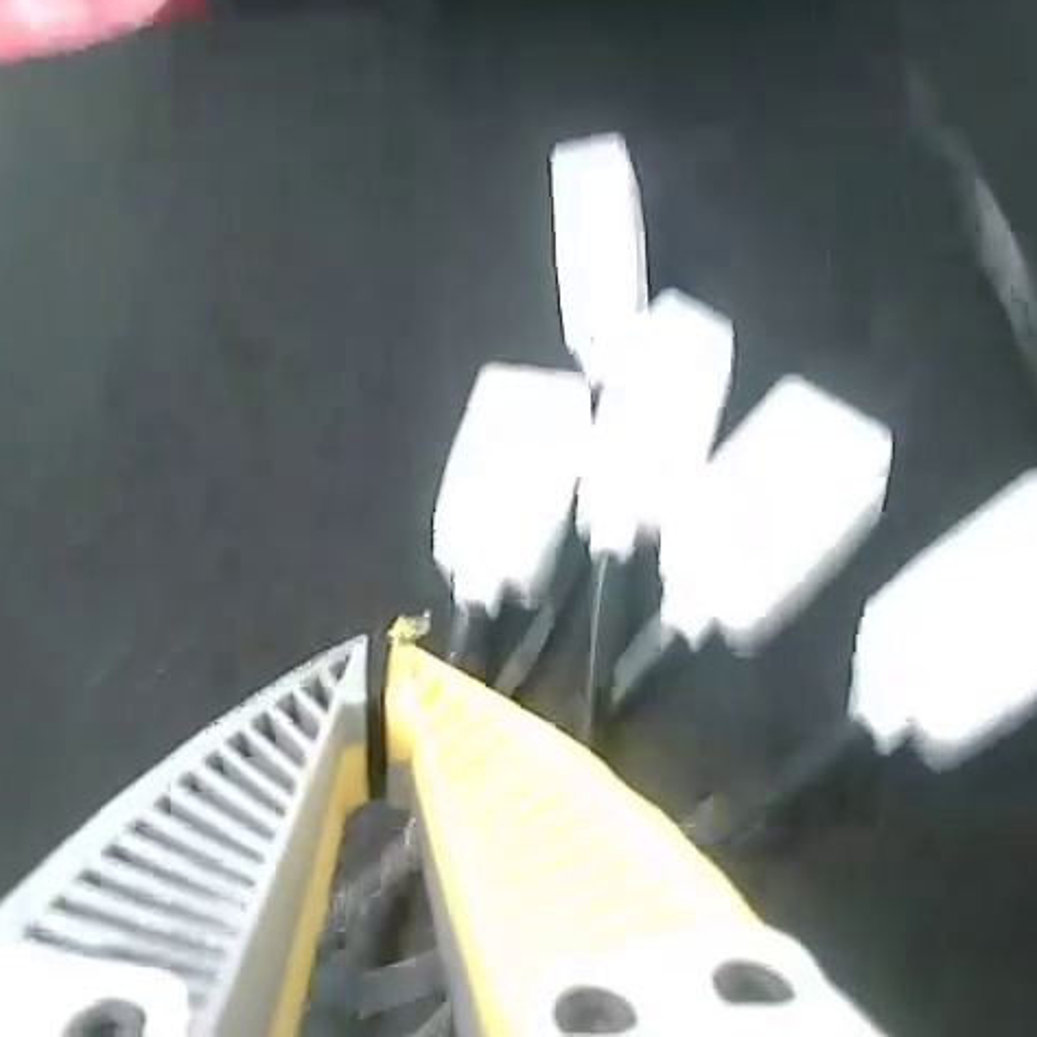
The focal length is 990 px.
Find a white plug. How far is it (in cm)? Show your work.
Location: (598, 226)
Endpoints: (555, 262), (645, 255)
Apparent size = √((645 − 555)² + (262 − 255)²) = 90 px
Physical size ≈ 2.5 cm
Depth = focal length × physical size / apparent size = 990 × 2.5 / 90 = 27.5 cm
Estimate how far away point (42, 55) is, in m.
0.430
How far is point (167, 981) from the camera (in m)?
0.073
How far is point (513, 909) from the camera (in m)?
0.085
